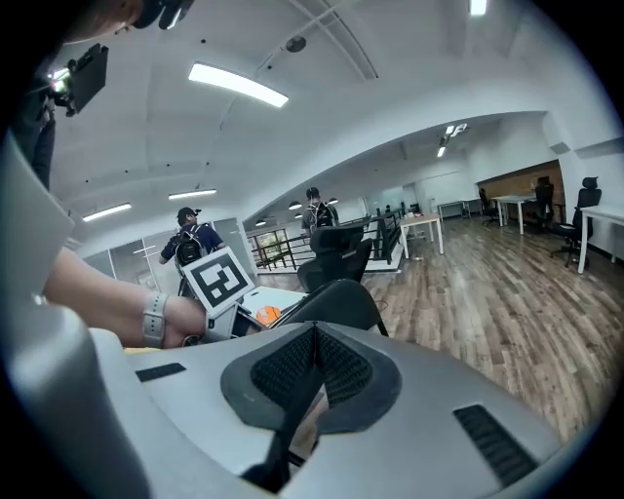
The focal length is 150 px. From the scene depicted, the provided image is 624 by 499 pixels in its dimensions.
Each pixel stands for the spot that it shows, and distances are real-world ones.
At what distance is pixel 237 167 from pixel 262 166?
0.993m

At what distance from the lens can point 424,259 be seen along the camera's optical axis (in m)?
2.455

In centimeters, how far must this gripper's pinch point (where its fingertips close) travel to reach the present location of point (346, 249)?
62.1

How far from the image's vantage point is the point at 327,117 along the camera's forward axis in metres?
2.286

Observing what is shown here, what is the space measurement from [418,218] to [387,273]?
1532 mm

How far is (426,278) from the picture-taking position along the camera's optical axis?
1837mm

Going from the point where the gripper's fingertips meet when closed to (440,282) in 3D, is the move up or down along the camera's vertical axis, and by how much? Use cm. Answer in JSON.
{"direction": "down", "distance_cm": 39.9}

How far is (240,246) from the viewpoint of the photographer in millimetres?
4985

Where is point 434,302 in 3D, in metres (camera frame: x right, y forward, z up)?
(1.303, 1.304, -0.594)

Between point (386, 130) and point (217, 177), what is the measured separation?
4.860 m

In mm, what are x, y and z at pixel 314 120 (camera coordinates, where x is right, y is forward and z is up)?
(-31, 2438, 2634)

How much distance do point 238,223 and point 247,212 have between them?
1.810ft

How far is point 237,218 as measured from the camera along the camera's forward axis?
195.22 inches

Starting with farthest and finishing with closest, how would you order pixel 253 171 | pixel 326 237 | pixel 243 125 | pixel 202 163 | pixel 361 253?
pixel 253 171 → pixel 202 163 → pixel 243 125 → pixel 361 253 → pixel 326 237

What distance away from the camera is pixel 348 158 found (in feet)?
7.776

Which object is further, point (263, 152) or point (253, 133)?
point (263, 152)

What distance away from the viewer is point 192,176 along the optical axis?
10.790 feet

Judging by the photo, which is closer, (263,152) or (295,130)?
(295,130)

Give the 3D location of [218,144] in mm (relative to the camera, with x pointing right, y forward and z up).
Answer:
(-2297, 2664, 2467)

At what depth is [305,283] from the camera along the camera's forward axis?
705 mm

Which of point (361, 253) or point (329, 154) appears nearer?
point (361, 253)

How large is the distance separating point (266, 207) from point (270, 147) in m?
1.693

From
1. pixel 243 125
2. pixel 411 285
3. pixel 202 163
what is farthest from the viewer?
pixel 202 163

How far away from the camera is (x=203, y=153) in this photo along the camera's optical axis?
2.680 metres

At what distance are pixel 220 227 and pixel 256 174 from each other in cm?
217.1

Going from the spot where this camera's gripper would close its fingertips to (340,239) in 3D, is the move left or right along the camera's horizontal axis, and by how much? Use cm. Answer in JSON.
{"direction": "right", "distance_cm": 12.1}

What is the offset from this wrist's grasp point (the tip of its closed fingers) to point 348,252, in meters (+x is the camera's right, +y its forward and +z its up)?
(0.168, 0.608, 0.032)
